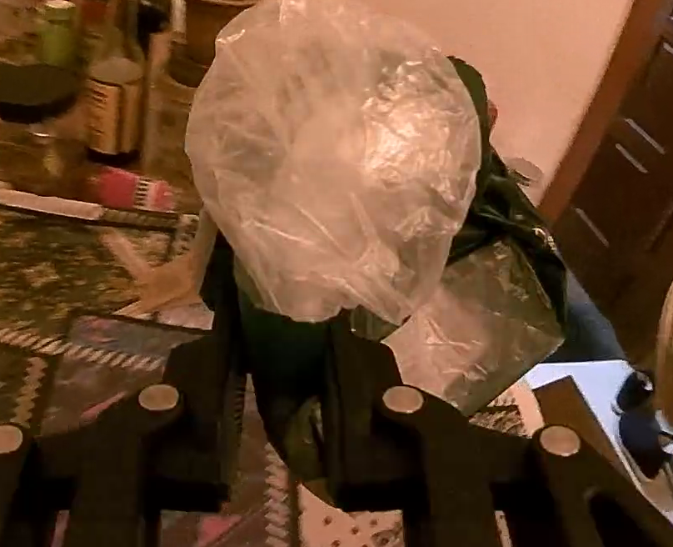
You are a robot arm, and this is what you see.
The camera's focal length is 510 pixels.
depth excess of pixel column 172, row 311 over pixel column 231, row 169 (cm) ... 35
camera proximity the bottles at pixel column 125, row 60 vs pixel column 600, row 408 ... bottles at pixel column 125, row 60
camera distance pixel column 668, row 269 minus pixel column 71, row 25 (cm) ... 95
